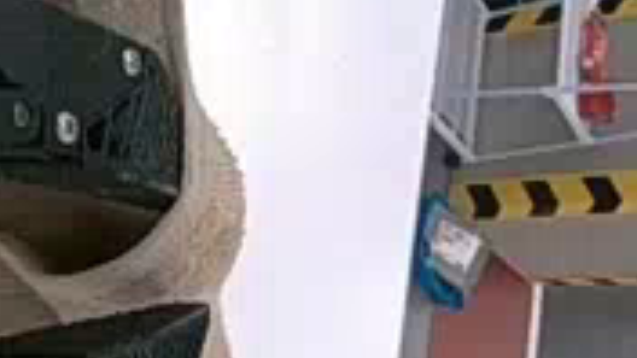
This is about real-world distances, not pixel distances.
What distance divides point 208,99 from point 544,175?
196.5 centimetres

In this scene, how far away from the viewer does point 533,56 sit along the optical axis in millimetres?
2456

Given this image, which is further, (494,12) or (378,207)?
(494,12)

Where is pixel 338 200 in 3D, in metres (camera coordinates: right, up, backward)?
(0.015, -0.015, -0.522)

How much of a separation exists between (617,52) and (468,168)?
0.572 metres

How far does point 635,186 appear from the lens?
210.2 centimetres

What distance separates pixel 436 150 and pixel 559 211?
0.422 metres

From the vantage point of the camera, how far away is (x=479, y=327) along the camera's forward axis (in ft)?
8.608

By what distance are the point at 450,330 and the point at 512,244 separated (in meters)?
0.396

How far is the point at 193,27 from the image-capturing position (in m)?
0.431

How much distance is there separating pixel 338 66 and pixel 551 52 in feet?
6.697

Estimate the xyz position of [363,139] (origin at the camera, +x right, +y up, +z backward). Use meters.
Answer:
(0.033, 0.027, -0.555)

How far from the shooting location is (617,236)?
7.828 ft

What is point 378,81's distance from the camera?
578mm

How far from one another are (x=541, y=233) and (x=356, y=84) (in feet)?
6.740

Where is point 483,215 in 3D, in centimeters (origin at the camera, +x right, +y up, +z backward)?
(51.1, -11.0, -239.1)

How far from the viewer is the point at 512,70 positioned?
2476 mm

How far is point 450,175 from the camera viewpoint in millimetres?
2449

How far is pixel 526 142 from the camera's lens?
91.59 inches
